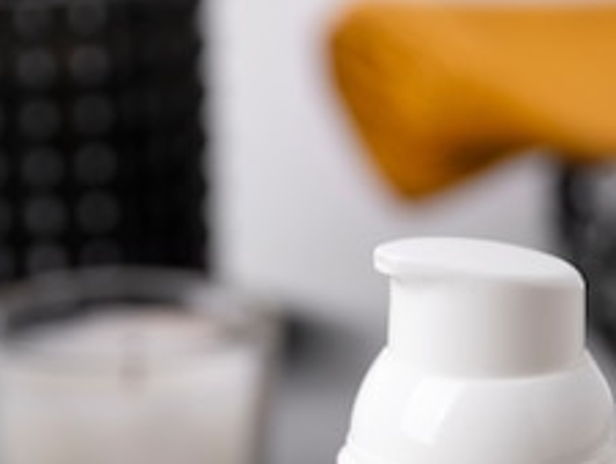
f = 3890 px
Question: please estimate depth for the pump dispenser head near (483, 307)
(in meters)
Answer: 0.494 meters

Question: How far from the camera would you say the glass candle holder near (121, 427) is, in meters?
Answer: 0.668 meters

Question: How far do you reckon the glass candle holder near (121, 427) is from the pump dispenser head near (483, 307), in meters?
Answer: 0.185 meters

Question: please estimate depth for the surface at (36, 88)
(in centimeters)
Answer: 74.7 centimeters

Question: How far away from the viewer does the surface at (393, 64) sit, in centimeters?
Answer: 80.8 centimeters

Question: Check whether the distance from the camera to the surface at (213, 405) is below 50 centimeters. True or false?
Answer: false

